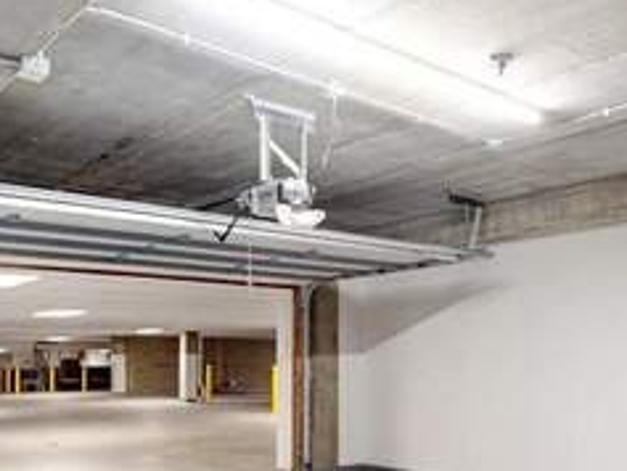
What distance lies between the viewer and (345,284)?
7.56m

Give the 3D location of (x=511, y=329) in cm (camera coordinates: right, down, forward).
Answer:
(164, 79, 612)

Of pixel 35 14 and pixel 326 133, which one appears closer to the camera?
pixel 35 14

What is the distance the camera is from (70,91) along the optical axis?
12.1 feet

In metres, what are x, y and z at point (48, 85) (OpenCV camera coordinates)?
(-1.22, -0.67, 3.62)

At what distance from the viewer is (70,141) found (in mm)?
4426

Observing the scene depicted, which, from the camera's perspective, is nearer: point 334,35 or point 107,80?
point 334,35

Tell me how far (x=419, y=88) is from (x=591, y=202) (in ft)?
8.73

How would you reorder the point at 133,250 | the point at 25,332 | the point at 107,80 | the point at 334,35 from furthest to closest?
the point at 25,332 > the point at 133,250 > the point at 107,80 > the point at 334,35

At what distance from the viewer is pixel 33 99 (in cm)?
379

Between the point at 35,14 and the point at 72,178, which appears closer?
the point at 35,14

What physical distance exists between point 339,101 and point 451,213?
2964 millimetres

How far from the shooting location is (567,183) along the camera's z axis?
5.69 meters

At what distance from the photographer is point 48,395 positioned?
2376 cm

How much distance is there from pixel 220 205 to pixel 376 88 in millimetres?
2706

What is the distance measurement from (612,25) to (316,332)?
4.73 m

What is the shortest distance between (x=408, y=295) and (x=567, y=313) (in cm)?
171

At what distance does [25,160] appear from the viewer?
480 cm

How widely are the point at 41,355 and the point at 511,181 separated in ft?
84.8

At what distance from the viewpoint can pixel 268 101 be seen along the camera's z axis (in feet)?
12.3

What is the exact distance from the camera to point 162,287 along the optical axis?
28.0ft

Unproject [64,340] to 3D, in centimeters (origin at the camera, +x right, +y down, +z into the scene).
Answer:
(-724, 313, 2189)

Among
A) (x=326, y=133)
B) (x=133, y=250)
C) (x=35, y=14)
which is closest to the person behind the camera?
(x=35, y=14)
